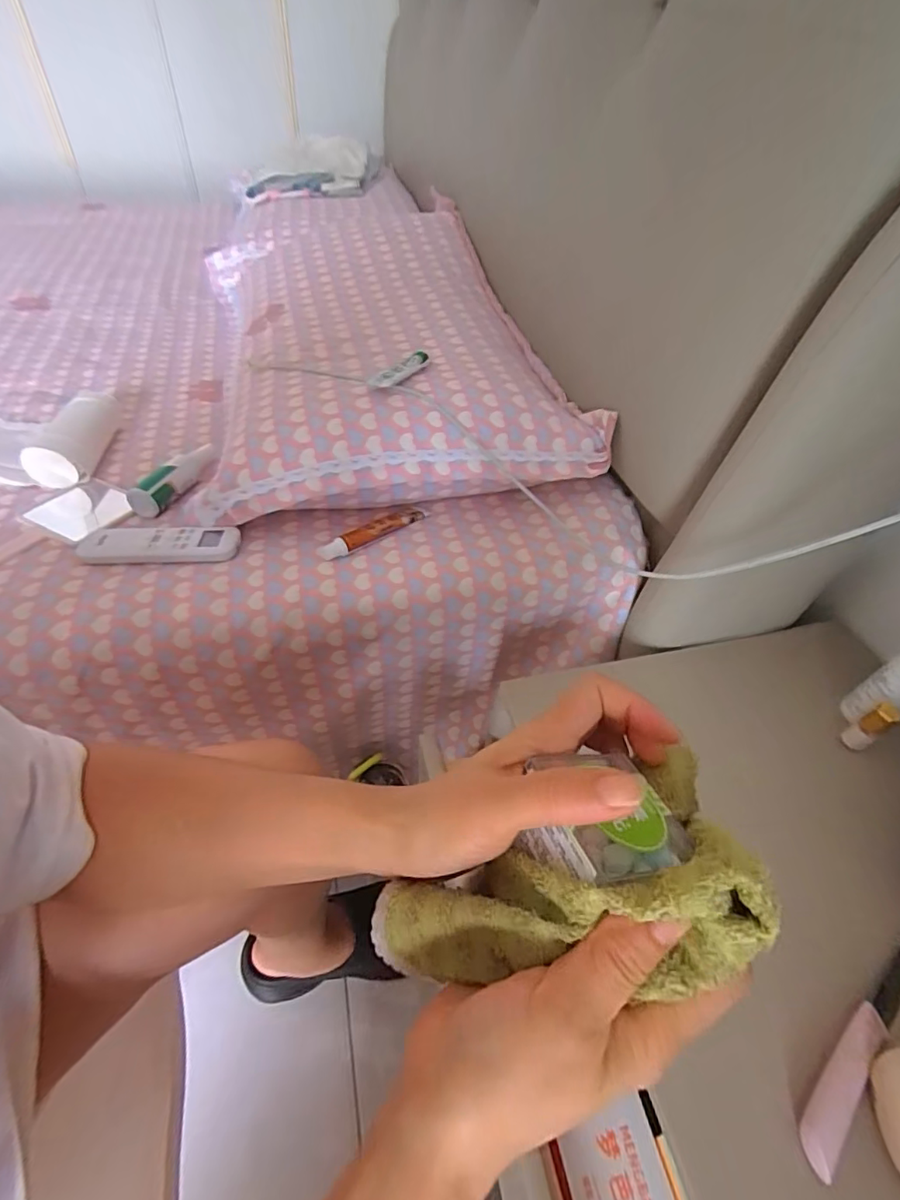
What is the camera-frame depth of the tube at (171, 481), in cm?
57.0
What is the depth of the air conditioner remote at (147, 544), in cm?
49.6
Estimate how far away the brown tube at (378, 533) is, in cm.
51.6
